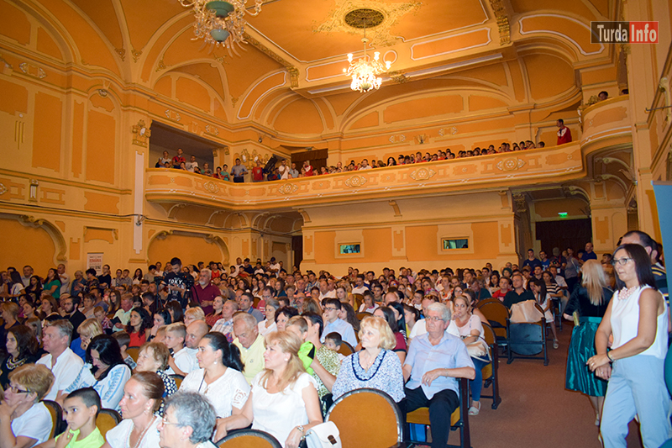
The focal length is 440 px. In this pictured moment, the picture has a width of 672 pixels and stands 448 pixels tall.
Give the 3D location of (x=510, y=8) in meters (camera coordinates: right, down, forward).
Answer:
(4.91, -6.06, 12.45)

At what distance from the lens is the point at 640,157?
7.18 m

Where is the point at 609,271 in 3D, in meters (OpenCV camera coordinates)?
(2.93, 0.50, 4.73)

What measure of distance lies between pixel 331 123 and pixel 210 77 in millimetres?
4980

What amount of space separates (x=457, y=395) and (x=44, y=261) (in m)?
11.2

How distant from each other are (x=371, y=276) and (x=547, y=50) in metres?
8.77

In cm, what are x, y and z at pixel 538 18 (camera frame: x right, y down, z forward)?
(578, -586, 1263)

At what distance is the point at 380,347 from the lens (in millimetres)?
3068

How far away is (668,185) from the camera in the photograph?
2191 millimetres

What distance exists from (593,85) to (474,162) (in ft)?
11.9

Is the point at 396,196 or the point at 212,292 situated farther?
the point at 396,196

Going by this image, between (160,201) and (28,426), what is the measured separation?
11.3m

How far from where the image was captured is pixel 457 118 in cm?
1612

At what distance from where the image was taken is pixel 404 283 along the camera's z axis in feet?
29.3

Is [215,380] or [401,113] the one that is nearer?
[215,380]

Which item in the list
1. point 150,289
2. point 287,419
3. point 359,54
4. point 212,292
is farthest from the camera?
point 359,54

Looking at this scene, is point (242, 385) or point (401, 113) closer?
point (242, 385)

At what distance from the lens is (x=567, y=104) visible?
1401 centimetres

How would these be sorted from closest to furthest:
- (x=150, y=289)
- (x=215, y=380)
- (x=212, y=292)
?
(x=215, y=380) → (x=212, y=292) → (x=150, y=289)

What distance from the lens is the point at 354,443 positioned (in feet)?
8.27

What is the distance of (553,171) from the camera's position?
11.8m

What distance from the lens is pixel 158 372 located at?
3045 mm

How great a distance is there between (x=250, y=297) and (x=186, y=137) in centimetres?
1130
